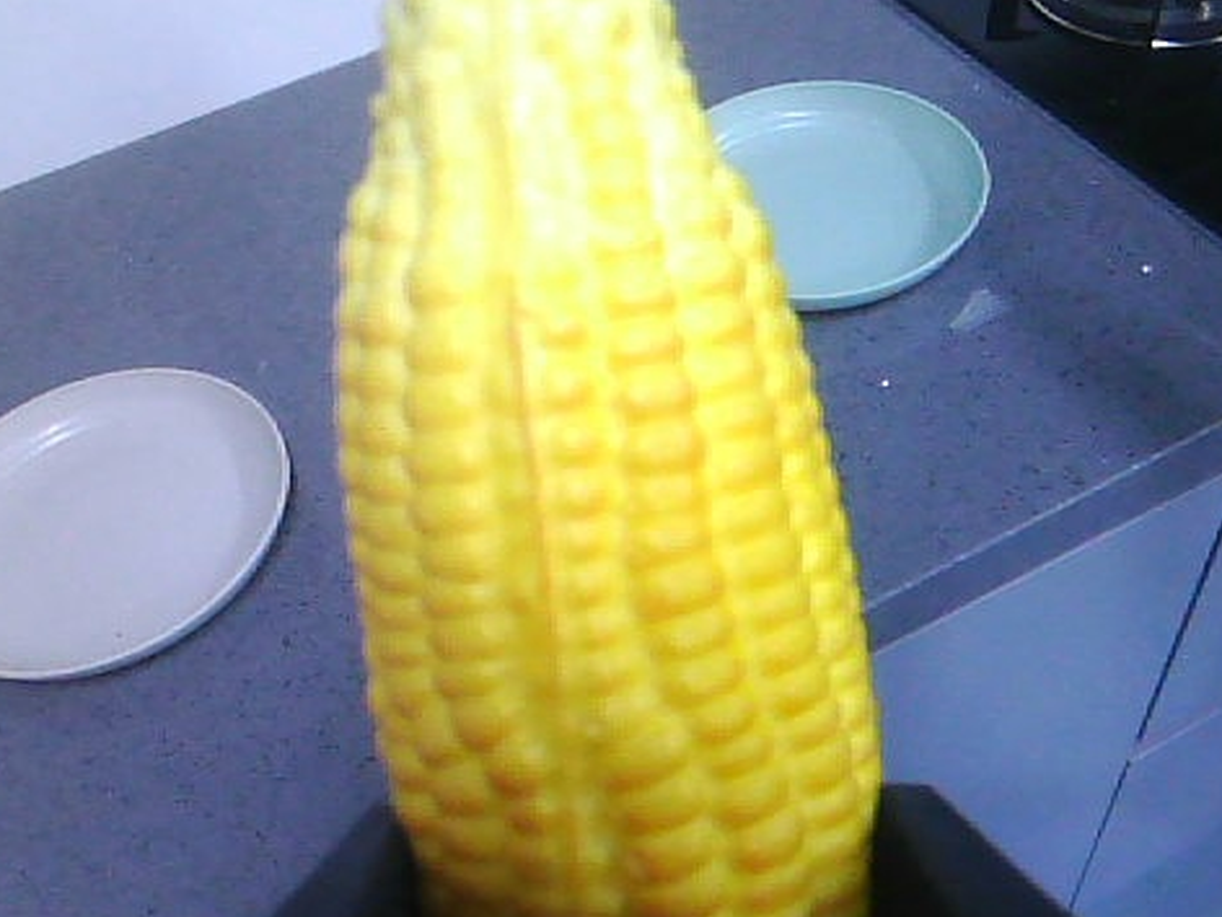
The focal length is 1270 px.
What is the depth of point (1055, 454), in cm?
63.0
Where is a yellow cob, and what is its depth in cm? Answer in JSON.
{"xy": [607, 589], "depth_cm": 9.4}
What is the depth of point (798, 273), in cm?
70.5
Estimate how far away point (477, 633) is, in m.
0.095
